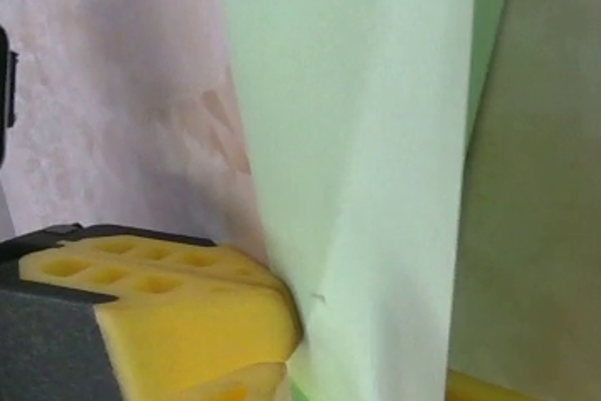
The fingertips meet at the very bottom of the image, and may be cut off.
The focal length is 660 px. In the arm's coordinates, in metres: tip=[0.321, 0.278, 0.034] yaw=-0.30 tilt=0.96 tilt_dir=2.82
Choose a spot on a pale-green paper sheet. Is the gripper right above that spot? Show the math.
Pale-green paper sheet: at (365, 17)
Going straight down, the gripper lands at: (460, 333)
Offset right in the image ~ -0.019 m
Offset up in the image ~ 0.048 m
Image right, in the arm's axes = (cos(yaw), sin(yaw)) = (cos(-0.30), sin(-0.30)) = (0.955, -0.296)
Image up, in the arm's axes = (-sin(yaw), cos(yaw)) = (0.296, 0.955)
Move = offset right * image right + offset up * image up = -0.019 * (0.955, -0.296) + 0.048 * (0.296, 0.955) = (-0.004, 0.051) m
Target = tip + move = (0.321, 0.278) + (-0.004, 0.051) = (0.317, 0.329) m
Distance to move = sqrt((-0.004)**2 + 0.051**2) = 0.051 m
Lined up (within 0.02 m)? 0.051 >= 0.02, so no
